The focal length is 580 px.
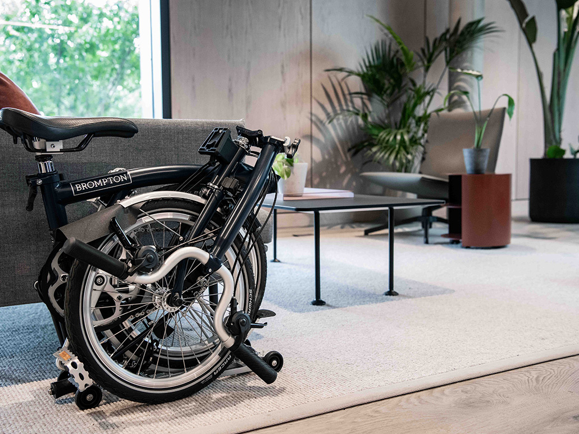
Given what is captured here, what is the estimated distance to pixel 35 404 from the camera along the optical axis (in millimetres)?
1344

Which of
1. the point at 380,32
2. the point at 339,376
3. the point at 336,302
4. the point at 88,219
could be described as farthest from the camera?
the point at 380,32

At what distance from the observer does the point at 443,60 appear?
563 cm

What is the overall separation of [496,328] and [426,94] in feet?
11.0

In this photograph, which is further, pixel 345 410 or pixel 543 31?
pixel 543 31

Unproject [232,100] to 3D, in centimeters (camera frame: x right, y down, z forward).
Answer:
(-46, -94, 472)

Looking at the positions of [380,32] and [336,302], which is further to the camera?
[380,32]

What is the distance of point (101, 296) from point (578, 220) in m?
4.76

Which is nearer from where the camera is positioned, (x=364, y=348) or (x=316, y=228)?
(x=364, y=348)

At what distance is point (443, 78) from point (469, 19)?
632mm

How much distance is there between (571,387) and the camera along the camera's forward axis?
56.6 inches

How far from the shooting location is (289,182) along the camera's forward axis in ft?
9.19

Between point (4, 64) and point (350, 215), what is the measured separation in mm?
3087

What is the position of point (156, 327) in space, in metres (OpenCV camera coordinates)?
(-0.32, 0.26, 1.38)

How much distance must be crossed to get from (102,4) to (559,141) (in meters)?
4.01

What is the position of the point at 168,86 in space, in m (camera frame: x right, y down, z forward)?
(-0.93, -1.00, 4.48)

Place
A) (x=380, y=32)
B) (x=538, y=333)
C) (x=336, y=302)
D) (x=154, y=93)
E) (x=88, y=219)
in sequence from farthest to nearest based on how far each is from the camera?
(x=380, y=32)
(x=154, y=93)
(x=336, y=302)
(x=538, y=333)
(x=88, y=219)

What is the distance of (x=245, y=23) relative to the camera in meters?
4.74

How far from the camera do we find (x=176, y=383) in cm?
134

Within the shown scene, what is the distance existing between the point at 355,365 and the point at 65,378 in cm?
75

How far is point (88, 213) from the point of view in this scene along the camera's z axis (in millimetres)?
1640

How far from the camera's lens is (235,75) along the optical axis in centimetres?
472

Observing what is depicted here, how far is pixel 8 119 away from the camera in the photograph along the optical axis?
1.21 meters
